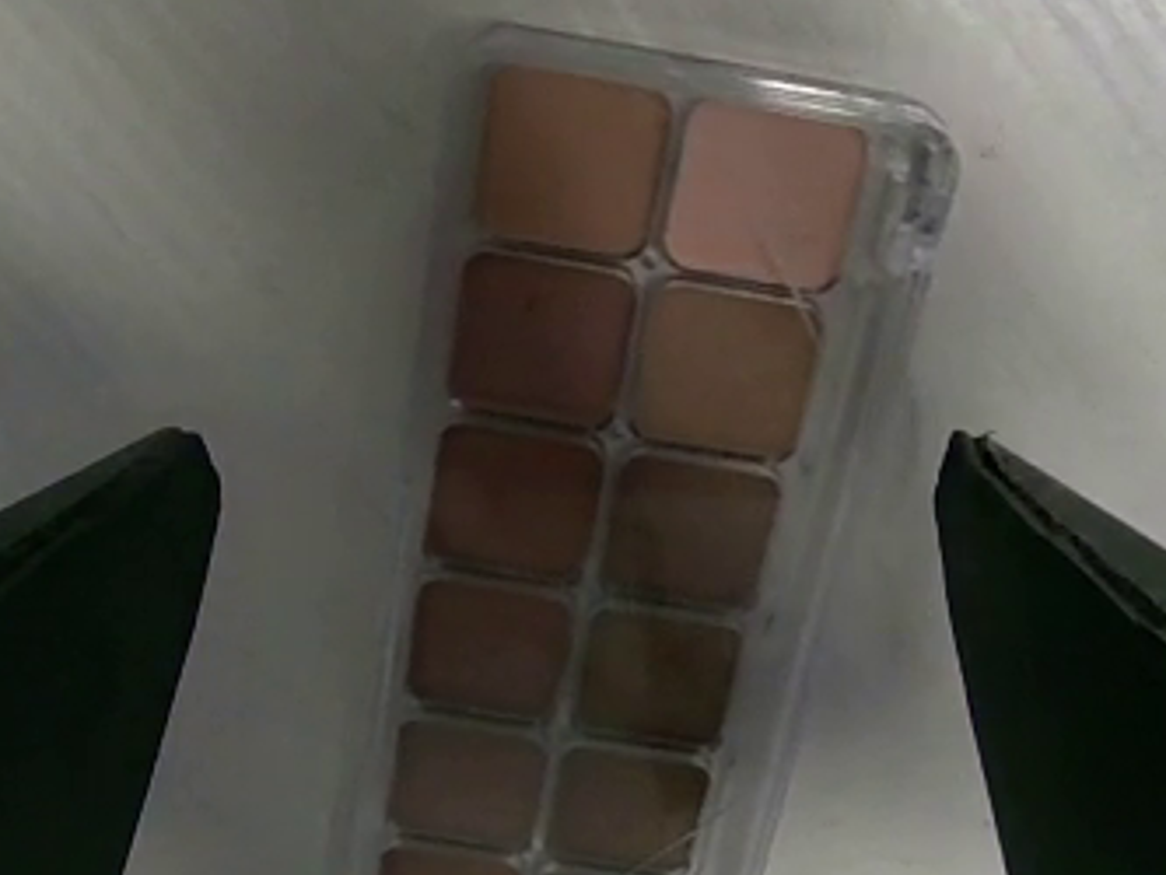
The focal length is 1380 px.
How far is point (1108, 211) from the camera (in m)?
0.15
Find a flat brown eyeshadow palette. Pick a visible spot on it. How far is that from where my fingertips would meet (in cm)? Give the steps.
Where the fingertips would meet: pixel (573, 471), depth ≈ 14.9 cm
Flat brown eyeshadow palette: pixel (649, 526), depth ≈ 16.3 cm
Ahead = object depth - fingertip depth = 16.3 - 14.9 = 1.4 cm
Right of the fingertips ≈ 0.8 cm
Down from the fingertips ≈ 0.8 cm
Straight-line distance = √(ahead² + right² + down²) = √(1.4² + 0.8² + 0.8²) = 1.8 cm
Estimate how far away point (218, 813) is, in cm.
18.4
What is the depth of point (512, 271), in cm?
15.1
